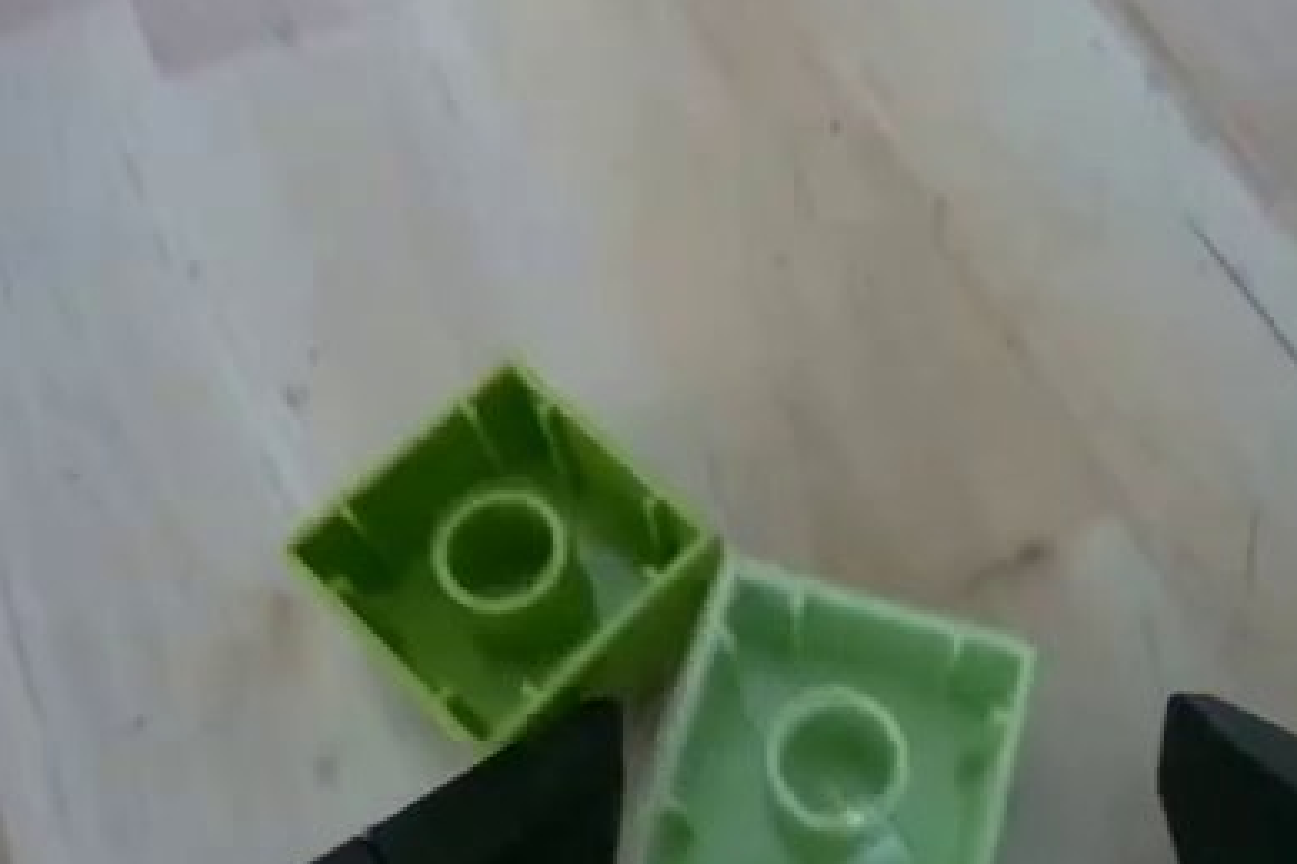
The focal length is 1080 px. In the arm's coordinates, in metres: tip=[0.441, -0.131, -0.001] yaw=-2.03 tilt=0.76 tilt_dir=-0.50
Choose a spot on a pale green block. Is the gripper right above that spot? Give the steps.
Pale green block: pixel (831, 765)
Spot straight below the gripper: (902, 739)
Error right in the picture ≈ -0.008 m
Error up in the picture ≈ -0.005 m
Picture right, in the arm's axes = (cos(yaw), sin(yaw)) = (cos(-2.03), sin(-2.03)) = (-0.443, -0.896)
Picture up, in the arm's axes = (-sin(yaw), cos(yaw)) = (0.896, -0.443)
Move = error right × picture right + error up × picture up = -0.008 × (-0.443, -0.896) + (-0.005) × (0.896, -0.443) = (-0.001, 0.009) m
Target = tip + move = (0.441, -0.131) + (-0.001, 0.009) = (0.440, -0.122) m
Distance to move = √((-0.001)² + 0.009²) = 0.009 m
Lined up (within 0.02 m)? 0.009 < 0.02, so yes
